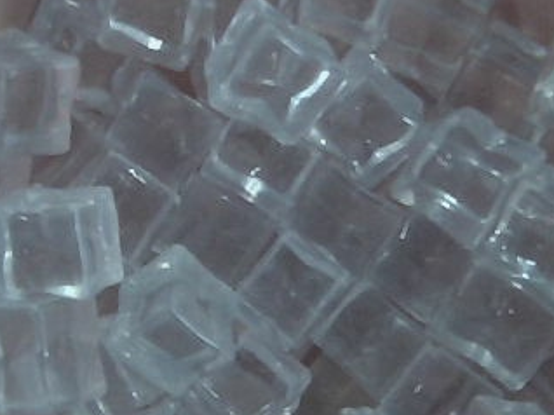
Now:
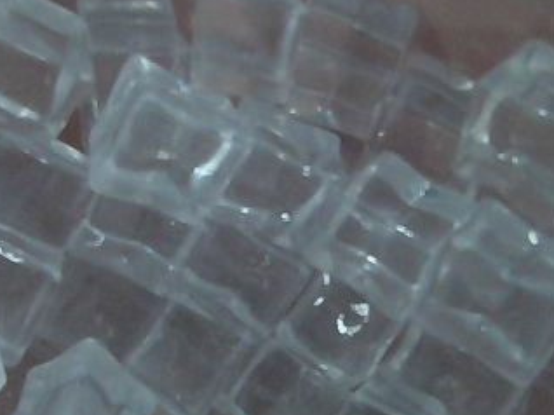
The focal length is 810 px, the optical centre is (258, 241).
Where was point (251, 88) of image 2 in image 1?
[349, 35]
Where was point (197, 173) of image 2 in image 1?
[296, 101]
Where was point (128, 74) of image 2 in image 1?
[245, 10]
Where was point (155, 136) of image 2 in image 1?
[264, 65]
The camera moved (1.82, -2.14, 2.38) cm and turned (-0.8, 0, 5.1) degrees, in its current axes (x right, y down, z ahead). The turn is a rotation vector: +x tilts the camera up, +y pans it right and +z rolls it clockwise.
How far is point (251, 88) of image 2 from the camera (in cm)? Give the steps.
Match in image 1: (349, 35)
Lens distortion: small
With the camera's turn undone = (349, 35) rotated by (0.8, 0, -5.1) degrees = (330, 16)
Shift in x = 330 − 251 = 79 px
Pixels from centre = 330 − 258 = 72 px
Depth = (focal length × move right − pixels from centre × move ahead) / shift = (810 × 1.82 − 72 × 2.38) / 79 = (1474.2 − 171.36) / 79 = 1302.84 / 79 = 16.5 cm
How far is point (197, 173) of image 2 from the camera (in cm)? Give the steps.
Match in image 1: (296, 101)
Lens distortion: small
With the camera's turn undone = (296, 101) rotated by (0.8, 0, -5.1) degrees = (283, 87)
Shift in x = 283 − 197 = 86 px
Pixels from centre = 283 − 258 = 25 px
Depth = (focal length × move right − pixels from centre × move ahead) / shift = (810 × 1.82 − 25 × 2.38) / 86 = (1474.2 − 59.5) / 86 = 1414.7 / 86 = 16.4 cm
